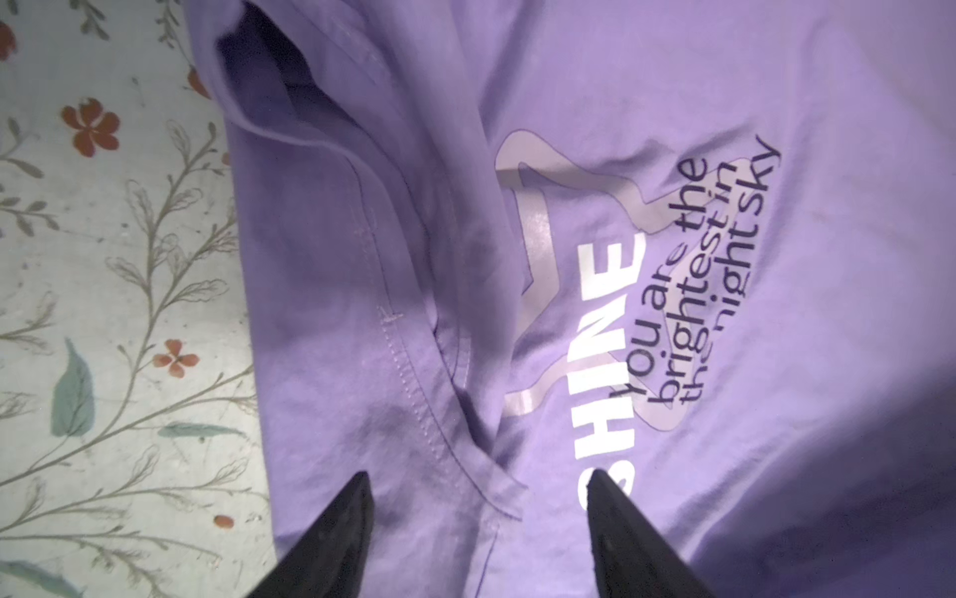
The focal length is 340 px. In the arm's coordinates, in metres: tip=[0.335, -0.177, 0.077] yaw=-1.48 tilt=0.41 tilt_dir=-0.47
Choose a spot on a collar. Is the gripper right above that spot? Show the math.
Collar: at (414, 372)
Spot straight below the gripper: (449, 413)
Offset right in the picture ≈ -0.014 m
Offset up in the picture ≈ 0.014 m
Picture right, in the arm's axes = (cos(yaw), sin(yaw)) = (cos(-1.48), sin(-1.48)) = (0.091, -0.996)
Picture up, in the arm's axes = (-sin(yaw), cos(yaw)) = (0.996, 0.091)
Move = offset right × picture right + offset up × picture up = -0.014 × (0.091, -0.996) + 0.014 × (0.996, 0.091) = (0.013, 0.015) m
Target = tip + move = (0.335, -0.177) + (0.013, 0.015) = (0.348, -0.162) m
Length of the move = √(0.013² + 0.015²) = 0.01985 m
Lined up (within 0.02 m)? 0.01985 < 0.02, so yes
